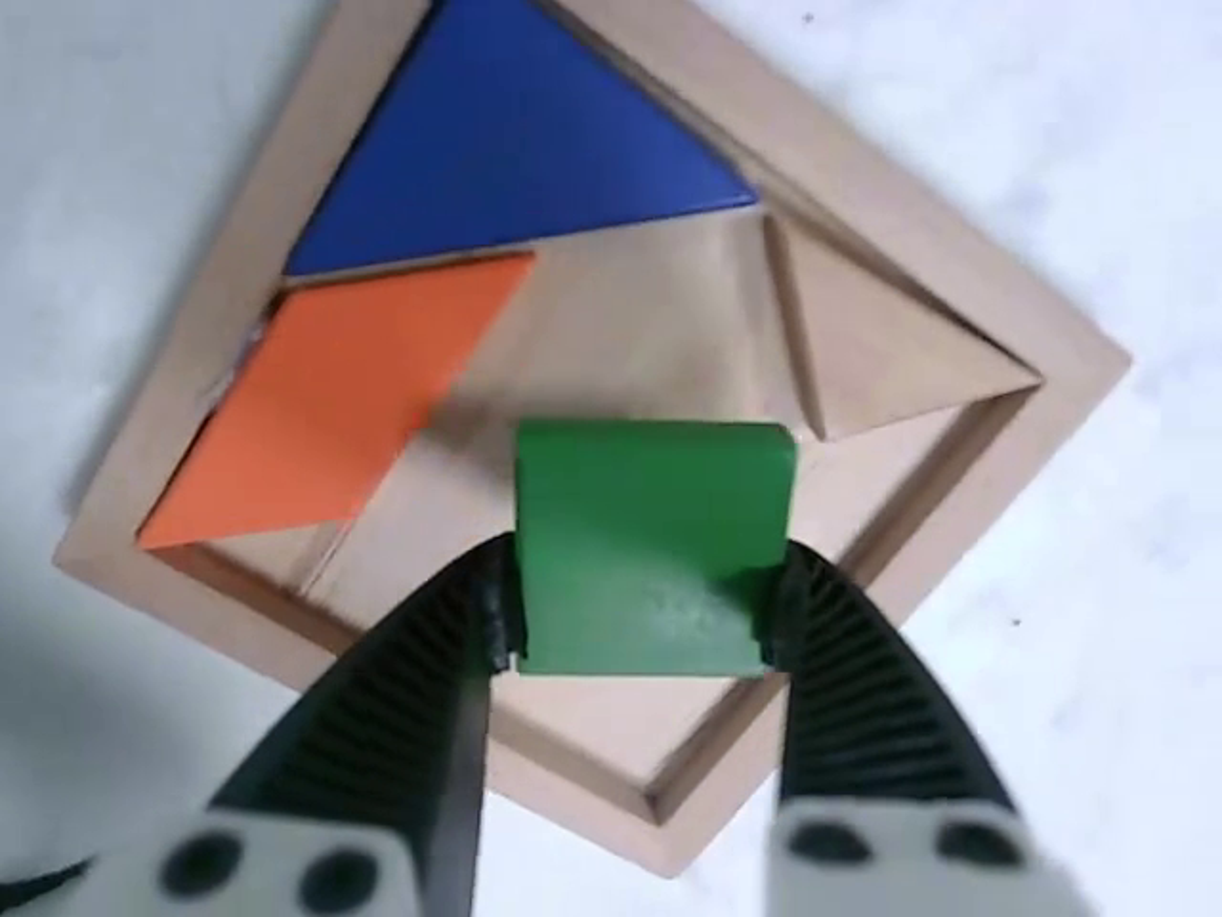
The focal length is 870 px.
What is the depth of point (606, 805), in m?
0.160
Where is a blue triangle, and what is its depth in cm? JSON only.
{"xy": [506, 134], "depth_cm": 11.8}
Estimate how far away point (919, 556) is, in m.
0.146
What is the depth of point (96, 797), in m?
0.161
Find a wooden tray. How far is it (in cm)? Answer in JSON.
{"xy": [1070, 373], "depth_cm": 13.5}
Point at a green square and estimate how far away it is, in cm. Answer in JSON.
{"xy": [653, 545], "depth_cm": 11.8}
